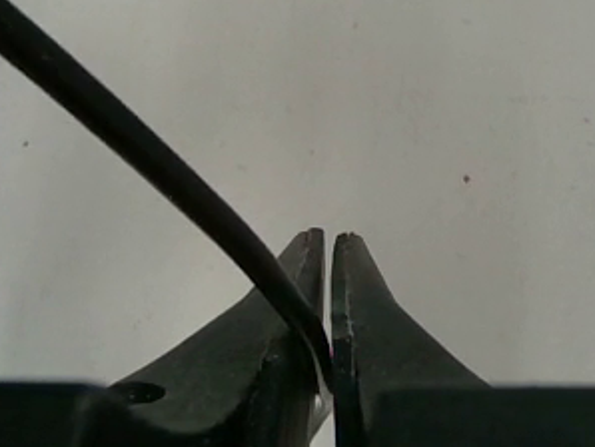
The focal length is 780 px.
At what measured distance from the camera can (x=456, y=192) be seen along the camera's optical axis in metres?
0.507

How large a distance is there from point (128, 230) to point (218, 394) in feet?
1.327

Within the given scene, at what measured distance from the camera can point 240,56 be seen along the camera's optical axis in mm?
503

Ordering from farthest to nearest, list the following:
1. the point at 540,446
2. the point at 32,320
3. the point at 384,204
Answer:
1. the point at 384,204
2. the point at 32,320
3. the point at 540,446

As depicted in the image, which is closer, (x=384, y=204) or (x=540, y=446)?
(x=540, y=446)

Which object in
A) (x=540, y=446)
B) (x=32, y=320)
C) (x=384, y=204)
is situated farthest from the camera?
(x=384, y=204)

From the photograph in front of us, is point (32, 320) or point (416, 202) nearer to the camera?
point (32, 320)

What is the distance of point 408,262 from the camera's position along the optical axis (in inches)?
19.40

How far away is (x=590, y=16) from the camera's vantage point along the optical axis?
55.1cm

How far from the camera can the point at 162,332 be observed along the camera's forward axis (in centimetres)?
46.3

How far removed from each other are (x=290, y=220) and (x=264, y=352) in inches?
15.58

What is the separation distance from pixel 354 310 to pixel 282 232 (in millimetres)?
381

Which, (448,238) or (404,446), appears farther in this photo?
(448,238)

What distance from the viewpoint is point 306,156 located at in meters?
0.497

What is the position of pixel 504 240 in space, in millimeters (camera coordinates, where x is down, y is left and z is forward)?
(11, -136, 506)

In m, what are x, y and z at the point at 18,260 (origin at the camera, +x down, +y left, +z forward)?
(0.020, 0.157, 0.459)

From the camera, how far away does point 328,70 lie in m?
0.511

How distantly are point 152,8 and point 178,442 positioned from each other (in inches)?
19.21

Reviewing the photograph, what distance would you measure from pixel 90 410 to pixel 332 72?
489 millimetres

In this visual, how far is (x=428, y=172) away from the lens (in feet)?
1.663

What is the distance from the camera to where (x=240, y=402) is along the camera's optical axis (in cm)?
7.5

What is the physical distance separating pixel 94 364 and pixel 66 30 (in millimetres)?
204

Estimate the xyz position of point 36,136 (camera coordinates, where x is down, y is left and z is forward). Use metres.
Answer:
(-0.052, 0.154, 0.474)
